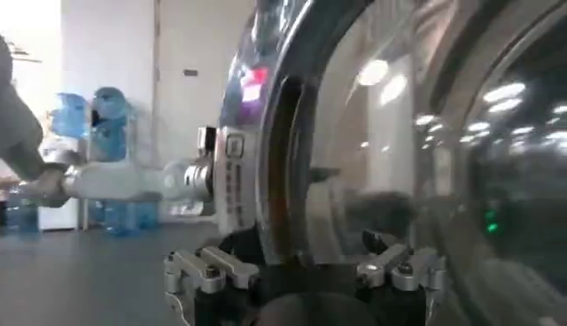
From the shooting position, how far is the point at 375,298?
12.3cm

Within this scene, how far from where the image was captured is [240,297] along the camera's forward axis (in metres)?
0.123
